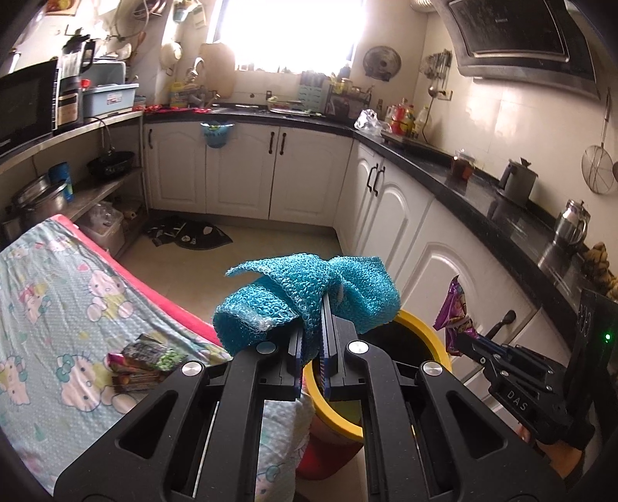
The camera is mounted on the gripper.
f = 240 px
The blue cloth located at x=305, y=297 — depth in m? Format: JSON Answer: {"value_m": 0.102}
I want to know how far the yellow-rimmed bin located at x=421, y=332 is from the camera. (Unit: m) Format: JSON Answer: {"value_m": 0.405}
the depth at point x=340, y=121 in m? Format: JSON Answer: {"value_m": 1.461}
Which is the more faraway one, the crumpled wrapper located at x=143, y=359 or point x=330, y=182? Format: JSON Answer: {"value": "point x=330, y=182"}
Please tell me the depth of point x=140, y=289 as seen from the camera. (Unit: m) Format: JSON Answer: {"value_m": 0.306}
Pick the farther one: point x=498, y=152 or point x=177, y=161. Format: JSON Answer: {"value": "point x=177, y=161"}
